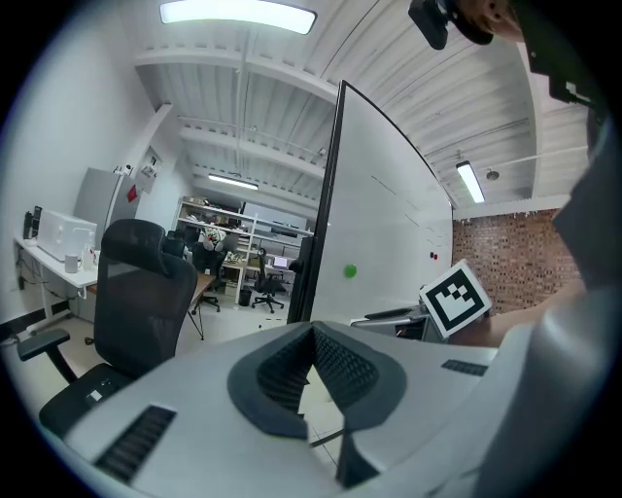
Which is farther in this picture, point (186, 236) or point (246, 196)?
point (246, 196)

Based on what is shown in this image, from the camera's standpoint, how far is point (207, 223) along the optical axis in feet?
12.068

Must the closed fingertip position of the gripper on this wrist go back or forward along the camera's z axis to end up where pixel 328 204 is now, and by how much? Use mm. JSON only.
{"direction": "forward", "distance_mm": 194}

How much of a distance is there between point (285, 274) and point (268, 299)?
1.385 metres

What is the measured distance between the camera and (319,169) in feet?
9.785

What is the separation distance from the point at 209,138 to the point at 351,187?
128.50 inches

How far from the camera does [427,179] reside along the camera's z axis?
24.92 inches

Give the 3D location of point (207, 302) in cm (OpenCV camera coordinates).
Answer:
(-192.4, 99.8, 228.8)

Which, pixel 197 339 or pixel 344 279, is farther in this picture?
pixel 197 339

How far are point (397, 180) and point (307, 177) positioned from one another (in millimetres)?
3478

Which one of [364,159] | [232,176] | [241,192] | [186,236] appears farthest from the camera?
[241,192]

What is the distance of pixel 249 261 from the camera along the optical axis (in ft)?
13.369

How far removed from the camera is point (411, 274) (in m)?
0.494

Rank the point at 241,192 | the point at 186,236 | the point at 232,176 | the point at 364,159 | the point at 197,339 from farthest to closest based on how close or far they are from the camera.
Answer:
the point at 241,192
the point at 232,176
the point at 186,236
the point at 197,339
the point at 364,159

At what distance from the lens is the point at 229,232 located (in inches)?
146.29

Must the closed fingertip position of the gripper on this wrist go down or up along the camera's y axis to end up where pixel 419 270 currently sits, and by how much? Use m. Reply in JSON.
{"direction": "down", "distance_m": 0.043}

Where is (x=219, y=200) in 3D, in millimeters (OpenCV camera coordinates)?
(-3202, -1635, 4459)

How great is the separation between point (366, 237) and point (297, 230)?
433.0 cm

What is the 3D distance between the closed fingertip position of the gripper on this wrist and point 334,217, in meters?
0.238

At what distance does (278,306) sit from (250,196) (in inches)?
133.05

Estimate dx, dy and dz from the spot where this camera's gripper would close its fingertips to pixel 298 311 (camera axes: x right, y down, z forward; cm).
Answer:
(-3.4, 7.3, 16.6)

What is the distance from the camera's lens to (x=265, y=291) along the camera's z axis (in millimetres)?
2790

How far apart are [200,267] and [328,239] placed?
2.364 m

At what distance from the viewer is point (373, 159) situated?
389 millimetres

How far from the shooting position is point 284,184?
160.79 inches

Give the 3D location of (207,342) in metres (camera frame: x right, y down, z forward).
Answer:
(-1.253, 1.142, 1.362)

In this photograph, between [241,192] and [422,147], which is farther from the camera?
[241,192]
